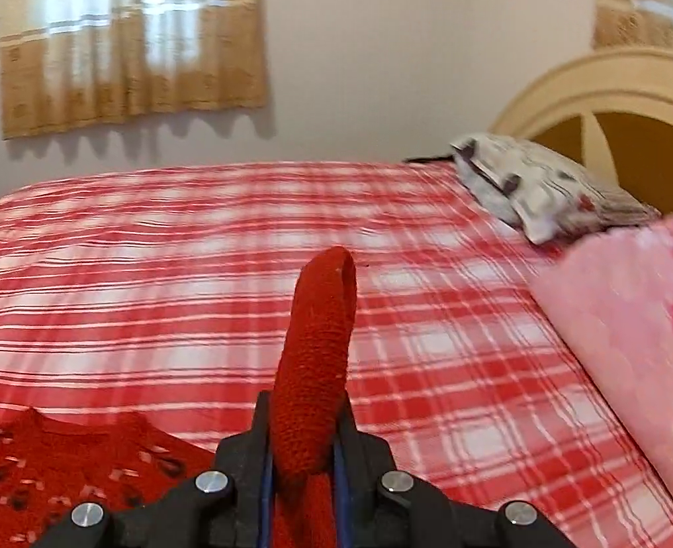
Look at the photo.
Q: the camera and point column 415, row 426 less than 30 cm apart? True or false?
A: false
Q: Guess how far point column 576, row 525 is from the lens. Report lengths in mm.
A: 292
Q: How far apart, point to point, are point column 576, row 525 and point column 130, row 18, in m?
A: 2.261
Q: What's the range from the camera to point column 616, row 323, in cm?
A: 47.4
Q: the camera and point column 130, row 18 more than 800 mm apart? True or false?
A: true
